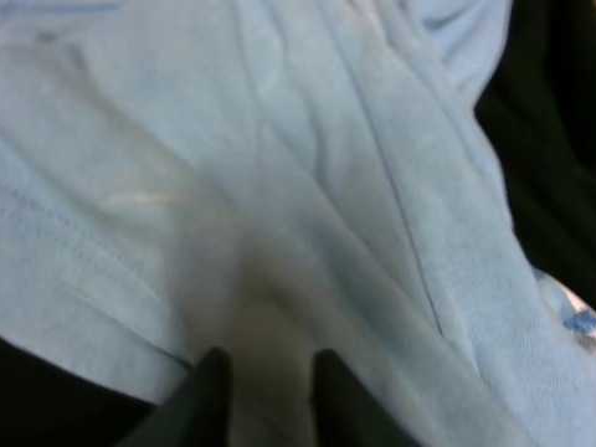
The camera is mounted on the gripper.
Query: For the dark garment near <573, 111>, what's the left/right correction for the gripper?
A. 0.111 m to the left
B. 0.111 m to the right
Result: B. 0.111 m to the right
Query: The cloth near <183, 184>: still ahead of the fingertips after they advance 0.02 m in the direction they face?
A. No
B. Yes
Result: B. Yes
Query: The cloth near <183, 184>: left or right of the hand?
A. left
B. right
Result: A. left
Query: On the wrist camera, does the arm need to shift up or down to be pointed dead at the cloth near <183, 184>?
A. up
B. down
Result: A. up
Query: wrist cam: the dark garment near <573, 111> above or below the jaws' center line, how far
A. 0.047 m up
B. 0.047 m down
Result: A. 0.047 m up
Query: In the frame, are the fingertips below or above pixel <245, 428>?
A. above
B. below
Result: A. above
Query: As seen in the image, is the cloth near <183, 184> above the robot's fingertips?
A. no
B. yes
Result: B. yes
